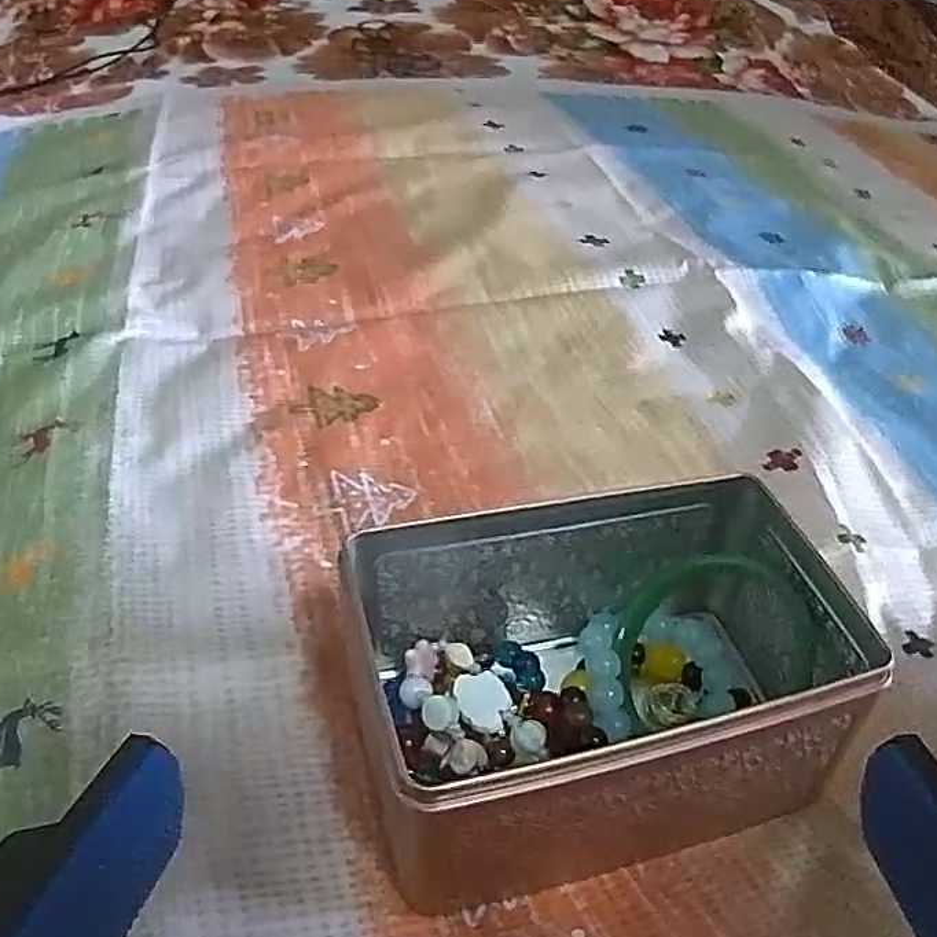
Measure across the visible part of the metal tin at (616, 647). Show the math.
True size ≈ 10.9 cm
Opposite edges: (587, 498), (657, 854)
Size in pixels = sqrt((657 - 587)^2 + (854 - 498)^2) = 363 px
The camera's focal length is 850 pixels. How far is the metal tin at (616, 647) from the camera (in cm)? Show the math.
Distance from the camera = focal length * true size / size in pixels = 850 * 10.9 / 363 = 25.5 cm
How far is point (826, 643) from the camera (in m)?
0.243
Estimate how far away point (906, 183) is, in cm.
75.1
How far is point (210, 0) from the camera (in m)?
0.840
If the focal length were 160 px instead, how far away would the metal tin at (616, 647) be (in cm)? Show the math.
Distance from the camera = focal length * true size / size in pixels = 160 * 10.9 / 363 = 4.8 cm
